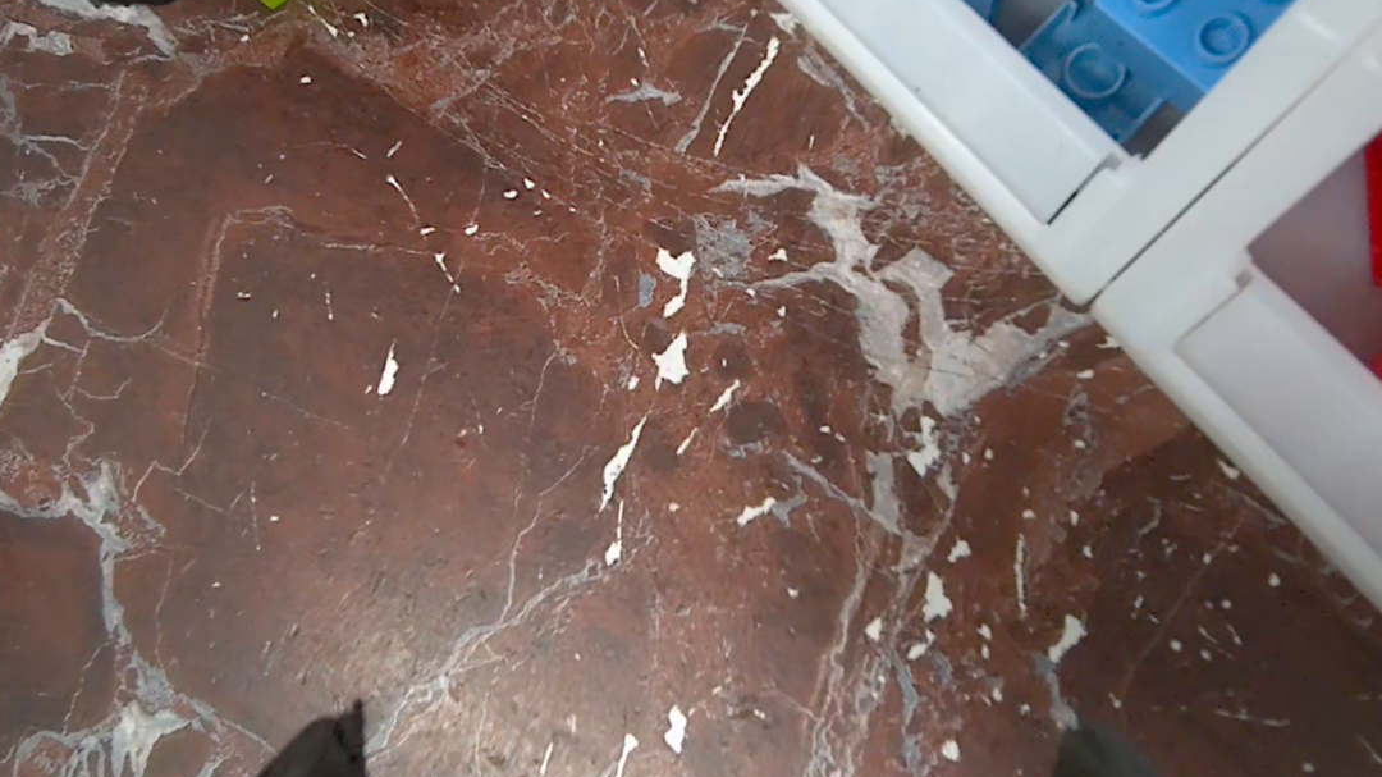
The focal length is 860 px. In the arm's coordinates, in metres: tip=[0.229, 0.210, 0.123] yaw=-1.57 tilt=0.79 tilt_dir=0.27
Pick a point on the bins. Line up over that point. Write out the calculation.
Bins: at (932, 26)
Where the gripper would land: (815, 640)
Offset right in the image: about 0.036 m
Offset up in the image: about 0.118 m
Image right, in the arm's axes = (cos(yaw), sin(yaw)) = (cos(-1.57), sin(-1.57)) = (0.001, -1.000)
Image up, in the arm's axes = (-sin(yaw), cos(yaw)) = (1.000, 0.001)
Move = offset right * image right + offset up * image up = 0.036 * (0.001, -1.000) + 0.118 * (1.000, 0.001) = (0.118, -0.036) m
Target = tip + move = (0.229, 0.210) + (0.118, -0.036) = (0.347, 0.174) m
Length of the move = sqrt(0.118^2 + (-0.036)^2) = 0.123 m
Lined up before the move (within 0.02 m)? 0.123 >= 0.02, so no
